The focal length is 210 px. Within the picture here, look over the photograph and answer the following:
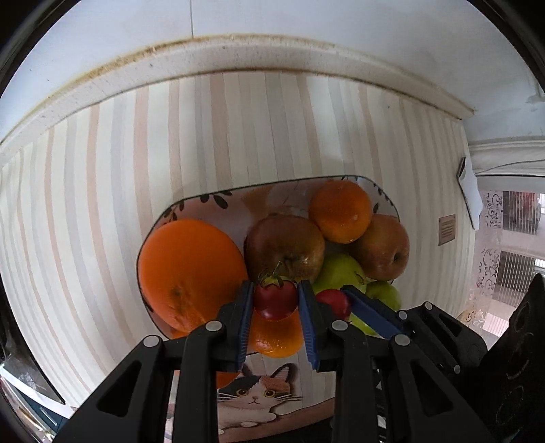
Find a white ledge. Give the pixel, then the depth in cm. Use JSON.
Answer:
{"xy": [273, 55], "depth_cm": 15.4}

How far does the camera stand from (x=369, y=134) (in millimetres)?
217

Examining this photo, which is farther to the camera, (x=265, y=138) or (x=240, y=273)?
(x=265, y=138)

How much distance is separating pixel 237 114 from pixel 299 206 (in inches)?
4.33

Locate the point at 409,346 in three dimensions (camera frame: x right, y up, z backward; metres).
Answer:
(0.051, -0.043, -0.058)

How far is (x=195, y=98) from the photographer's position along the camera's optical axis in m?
0.167

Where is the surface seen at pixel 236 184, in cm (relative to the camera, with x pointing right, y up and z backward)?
(-3.5, 4.4, -18.8)

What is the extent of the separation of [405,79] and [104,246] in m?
0.423

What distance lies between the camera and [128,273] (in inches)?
6.70

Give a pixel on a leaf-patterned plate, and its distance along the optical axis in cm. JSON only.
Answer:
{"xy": [208, 208], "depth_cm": 16.3}

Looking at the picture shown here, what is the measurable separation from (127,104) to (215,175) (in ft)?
0.434

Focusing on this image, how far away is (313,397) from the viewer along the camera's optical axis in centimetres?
24.7

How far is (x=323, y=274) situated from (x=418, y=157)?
0.794ft

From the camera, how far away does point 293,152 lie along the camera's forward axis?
0.648 feet

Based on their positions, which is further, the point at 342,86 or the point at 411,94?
the point at 411,94

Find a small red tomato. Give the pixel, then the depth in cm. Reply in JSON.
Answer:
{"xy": [275, 302], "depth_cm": 10.6}

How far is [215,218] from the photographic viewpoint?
0.561ft

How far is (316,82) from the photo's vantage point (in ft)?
0.634

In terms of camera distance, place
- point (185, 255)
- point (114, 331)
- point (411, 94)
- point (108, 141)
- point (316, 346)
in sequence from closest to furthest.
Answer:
1. point (316, 346)
2. point (185, 255)
3. point (108, 141)
4. point (114, 331)
5. point (411, 94)

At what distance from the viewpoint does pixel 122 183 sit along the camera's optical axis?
0.160m

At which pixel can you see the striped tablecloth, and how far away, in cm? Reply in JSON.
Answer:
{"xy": [119, 204], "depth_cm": 16.1}
